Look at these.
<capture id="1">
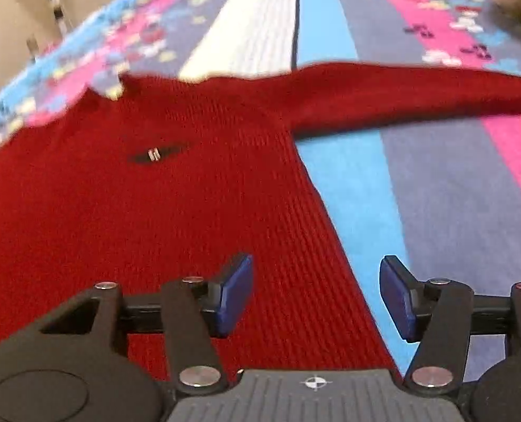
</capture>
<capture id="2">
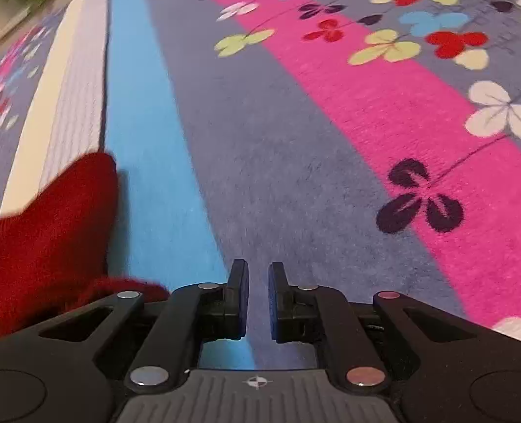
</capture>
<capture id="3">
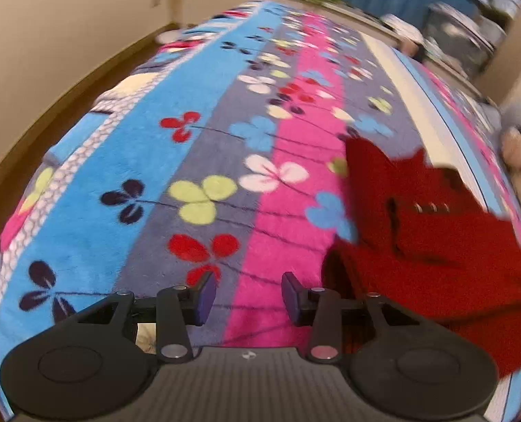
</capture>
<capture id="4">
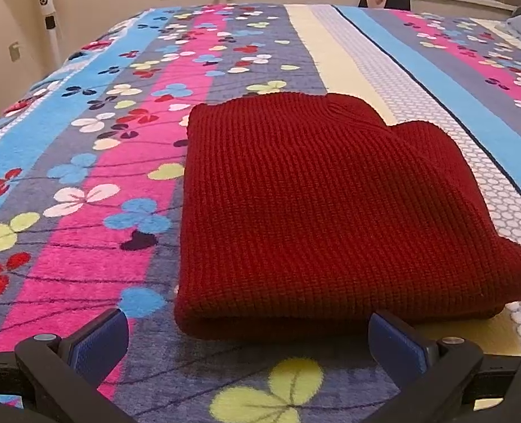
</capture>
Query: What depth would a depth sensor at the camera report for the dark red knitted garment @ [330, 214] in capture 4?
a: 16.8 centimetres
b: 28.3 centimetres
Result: b
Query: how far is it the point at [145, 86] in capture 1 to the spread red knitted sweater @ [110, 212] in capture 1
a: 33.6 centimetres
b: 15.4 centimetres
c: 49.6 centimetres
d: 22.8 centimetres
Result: d
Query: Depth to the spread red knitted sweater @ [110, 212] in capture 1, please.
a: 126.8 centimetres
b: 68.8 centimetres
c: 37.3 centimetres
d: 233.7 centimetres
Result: c
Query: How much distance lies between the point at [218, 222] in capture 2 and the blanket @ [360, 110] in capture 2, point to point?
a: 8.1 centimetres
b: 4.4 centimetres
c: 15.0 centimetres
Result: c
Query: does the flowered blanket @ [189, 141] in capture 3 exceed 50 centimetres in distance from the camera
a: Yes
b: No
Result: b
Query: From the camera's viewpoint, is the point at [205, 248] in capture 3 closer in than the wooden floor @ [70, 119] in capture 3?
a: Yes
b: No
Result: a
